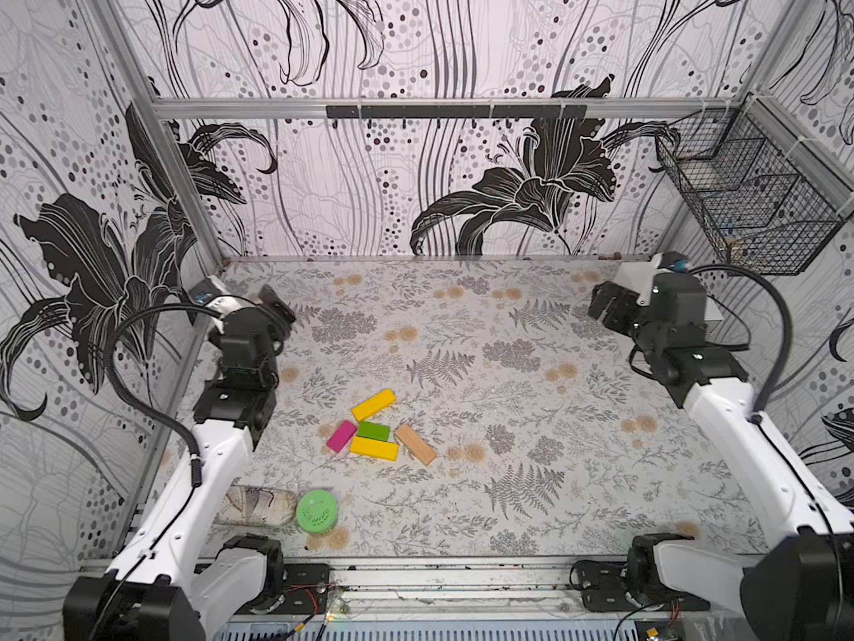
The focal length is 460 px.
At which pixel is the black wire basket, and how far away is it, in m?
(756, 191), 0.908 m
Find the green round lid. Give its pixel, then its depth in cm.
(316, 511), 79.1 cm
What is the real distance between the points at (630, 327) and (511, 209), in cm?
54.4
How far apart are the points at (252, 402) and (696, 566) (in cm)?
57.9
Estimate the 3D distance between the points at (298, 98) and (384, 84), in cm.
17.6
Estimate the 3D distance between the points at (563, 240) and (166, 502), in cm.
107.6
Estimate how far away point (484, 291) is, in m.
1.17
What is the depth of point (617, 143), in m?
1.03
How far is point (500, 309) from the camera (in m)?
1.13
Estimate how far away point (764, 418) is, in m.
0.50
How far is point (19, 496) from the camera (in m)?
0.67
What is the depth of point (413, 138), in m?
1.02
